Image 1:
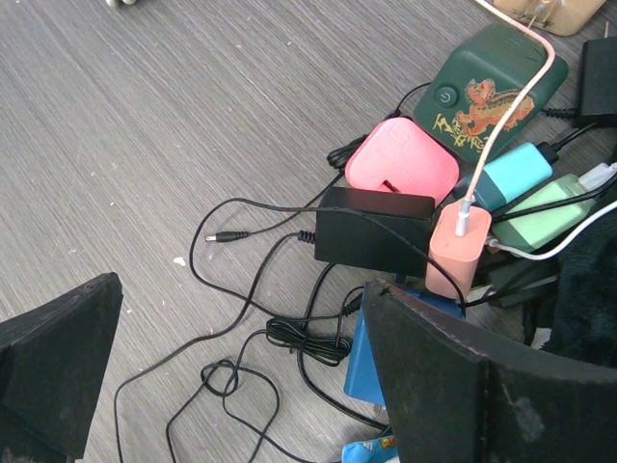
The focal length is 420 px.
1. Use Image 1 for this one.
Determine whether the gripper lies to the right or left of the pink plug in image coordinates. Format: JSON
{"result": "left"}
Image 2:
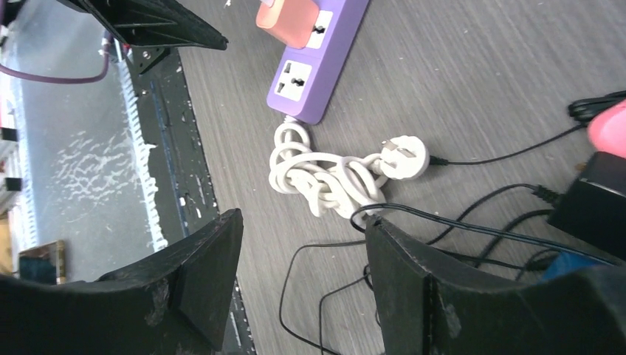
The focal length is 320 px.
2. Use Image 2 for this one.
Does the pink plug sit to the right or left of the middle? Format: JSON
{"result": "right"}
